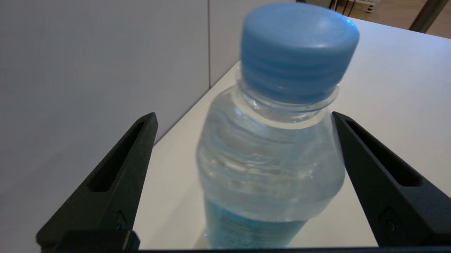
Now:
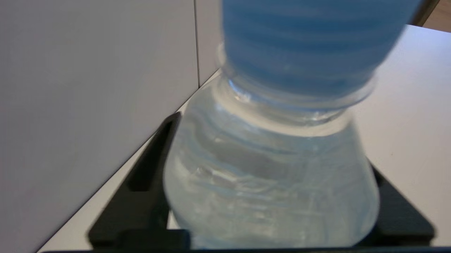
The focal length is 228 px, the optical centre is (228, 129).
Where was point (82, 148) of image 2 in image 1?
[113, 140]
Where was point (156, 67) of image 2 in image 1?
[175, 71]
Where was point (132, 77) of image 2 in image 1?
[155, 80]
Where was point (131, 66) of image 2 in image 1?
[154, 70]
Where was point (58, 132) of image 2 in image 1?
[96, 126]
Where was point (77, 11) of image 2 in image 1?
[117, 27]
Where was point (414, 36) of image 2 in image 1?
[415, 41]
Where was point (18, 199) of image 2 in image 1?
[65, 180]
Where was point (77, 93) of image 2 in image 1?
[112, 93]
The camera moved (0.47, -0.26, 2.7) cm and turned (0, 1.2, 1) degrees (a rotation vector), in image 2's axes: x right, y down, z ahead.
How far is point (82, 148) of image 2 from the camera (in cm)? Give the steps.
Same point in image 1: (113, 140)
Lens distortion: small
Without the rotation = (113, 140) rotated by (0, -1.2, -1) degrees = (107, 142)
Disparity in x = 107 − 82 = 25 px
Pixels from centre = 107 − 228 = -121 px
Depth = (focal length × move right − pixels from centre × move ahead) ÷ disparity = (228 × 0.47 − (-121) × 2.7) ÷ 25 = (107.16 − (-326.7)) ÷ 25 = 433.86 ÷ 25 = 17.4 cm
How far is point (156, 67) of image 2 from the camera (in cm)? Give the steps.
Same point in image 1: (175, 71)
Lens distortion: small
Without the rotation = (175, 71) rotated by (0, -1.2, -1) degrees = (169, 72)
Disparity in x = 169 − 156 = 13 px
Pixels from centre = 169 − 228 = -59 px
Depth = (focal length × move right − pixels from centre × move ahead) ÷ disparity = (228 × 0.47 − (-59) × 2.7) ÷ 13 = (107.16 − (-159.3)) ÷ 13 = 266.46 ÷ 13 = 20.5 cm
